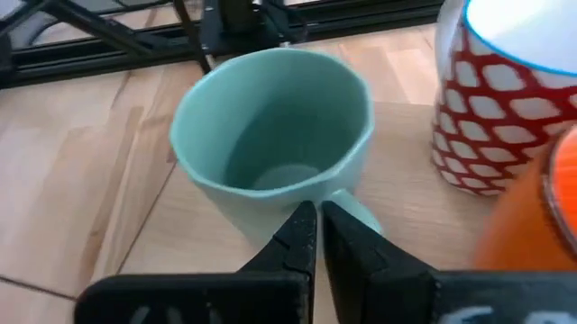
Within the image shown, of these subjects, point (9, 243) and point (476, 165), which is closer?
point (476, 165)

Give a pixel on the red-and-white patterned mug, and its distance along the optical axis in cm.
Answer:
[491,117], 14.2 cm

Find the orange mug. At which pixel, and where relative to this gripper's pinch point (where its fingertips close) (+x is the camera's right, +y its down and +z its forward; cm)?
(532, 216), offset (6.5, -0.1, -1.8)

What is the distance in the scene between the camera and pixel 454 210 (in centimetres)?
19.5

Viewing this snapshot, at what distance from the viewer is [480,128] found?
15.1cm

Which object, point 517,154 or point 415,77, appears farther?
point 415,77

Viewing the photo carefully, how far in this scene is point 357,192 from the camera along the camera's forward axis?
209 mm

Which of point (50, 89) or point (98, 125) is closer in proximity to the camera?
point (98, 125)

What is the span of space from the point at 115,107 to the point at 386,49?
354mm

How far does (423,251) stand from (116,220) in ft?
0.850

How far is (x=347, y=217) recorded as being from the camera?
0.291 feet

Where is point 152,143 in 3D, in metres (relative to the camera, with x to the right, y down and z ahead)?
(-0.156, -0.021, 0.322)

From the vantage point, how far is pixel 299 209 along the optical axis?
9.6 centimetres

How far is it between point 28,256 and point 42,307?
56 mm

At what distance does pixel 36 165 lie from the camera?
319 millimetres

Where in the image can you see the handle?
[359,209]

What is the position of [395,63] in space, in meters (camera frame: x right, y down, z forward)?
(0.125, -0.124, 0.362)

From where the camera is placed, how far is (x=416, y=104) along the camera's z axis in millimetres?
253

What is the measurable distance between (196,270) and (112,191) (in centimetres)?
16.1

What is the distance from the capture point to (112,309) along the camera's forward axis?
0.118ft
